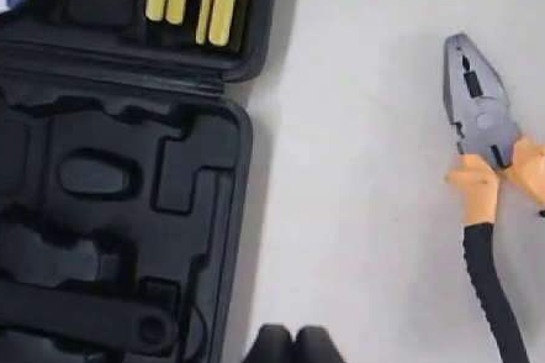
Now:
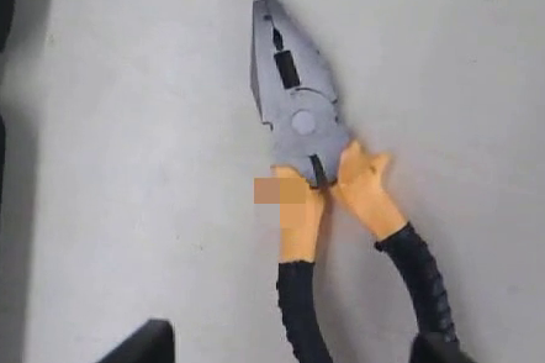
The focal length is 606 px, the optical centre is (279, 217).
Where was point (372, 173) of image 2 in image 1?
[541, 156]
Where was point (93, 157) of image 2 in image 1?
[315, 152]
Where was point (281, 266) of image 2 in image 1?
[467, 228]
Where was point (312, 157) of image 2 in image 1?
[492, 146]
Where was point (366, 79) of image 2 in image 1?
[527, 91]
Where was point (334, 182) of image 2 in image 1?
[509, 164]
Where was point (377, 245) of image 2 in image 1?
[541, 212]
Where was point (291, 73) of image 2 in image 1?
[476, 87]
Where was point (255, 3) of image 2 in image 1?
[449, 38]
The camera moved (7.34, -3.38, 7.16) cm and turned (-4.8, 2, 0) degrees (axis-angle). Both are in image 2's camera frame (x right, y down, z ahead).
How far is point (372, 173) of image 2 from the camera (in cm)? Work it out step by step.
Match in image 1: (541, 156)
Lens distortion: small
Corrected for the turn = (541, 156) rotated by (4.8, -2, 0) degrees = (519, 105)
Shift in x = 519 − 372 = 147 px
Pixels from centre = 519 − 279 = 240 px
Depth = (focal length × move right − pixels from centre × move ahead) ÷ shift = (606 × 7.34 − 240 × 7.16) ÷ 147 = (4448.04 − 1718.4) ÷ 147 = 2729.64 ÷ 147 = 18.6 cm
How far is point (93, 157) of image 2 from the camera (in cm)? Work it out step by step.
Match in image 1: (315, 152)
Lens distortion: small
Corrected for the turn = (315, 152) rotated by (4.8, -2, 0) degrees = (294, 100)
Shift in x = 294 − 93 = 201 px
Pixels from centre = 294 − 279 = 15 px
Depth = (focal length × move right − pixels from centre × move ahead) ÷ shift = (606 × 7.34 − 15 × 7.16) ÷ 201 = (4448.04 − 107.4) ÷ 201 = 4340.64 ÷ 201 = 21.6 cm
